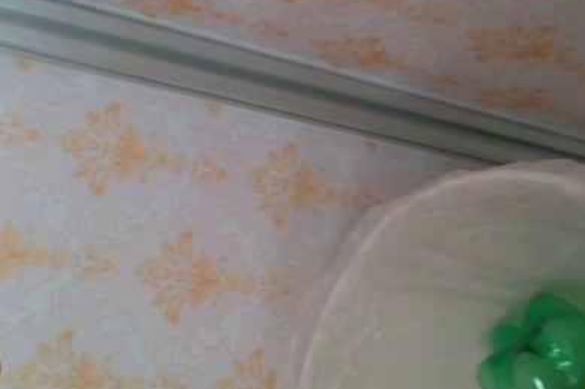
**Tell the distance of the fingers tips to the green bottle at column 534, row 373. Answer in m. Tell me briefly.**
Around 0.207 m, I'd say.

